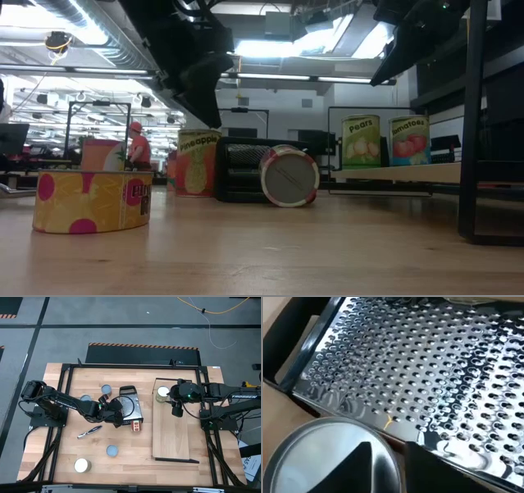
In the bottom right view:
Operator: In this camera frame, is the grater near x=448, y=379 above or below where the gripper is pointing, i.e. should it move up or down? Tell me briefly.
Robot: Looks like up.
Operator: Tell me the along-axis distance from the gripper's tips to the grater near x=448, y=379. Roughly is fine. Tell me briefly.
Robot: 2 inches from the fingertips.
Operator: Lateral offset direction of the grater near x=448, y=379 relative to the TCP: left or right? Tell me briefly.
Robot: Right!
